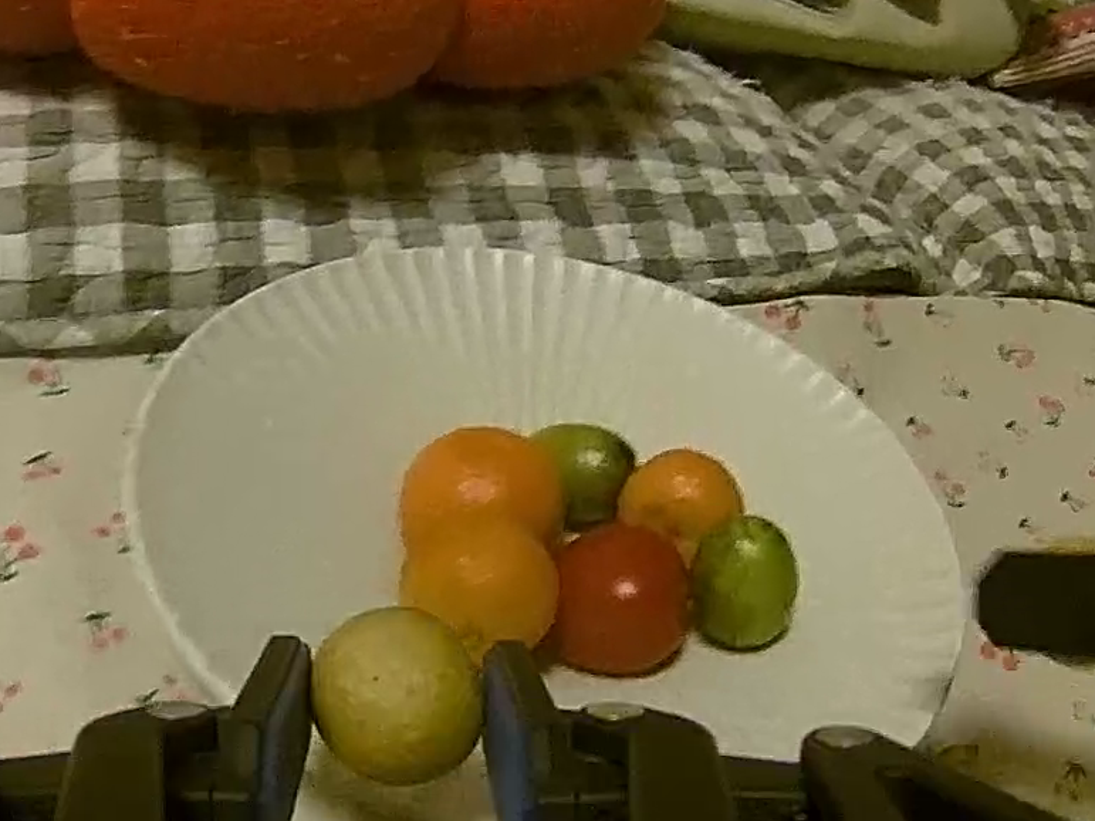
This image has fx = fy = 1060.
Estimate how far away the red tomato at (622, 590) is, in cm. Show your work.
True size ≈ 3.7 cm
Opposite edges: (619, 677), (625, 525)
Size in pixels = sqrt((625 - 619)^2 + (677 - 525)^2) = 152 px
Depth = focal length * true size / size in pixels = 1060 * 3.7 / 152 = 25.8 cm
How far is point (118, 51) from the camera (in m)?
0.313
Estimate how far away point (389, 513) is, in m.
0.284
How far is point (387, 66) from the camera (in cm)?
33.9
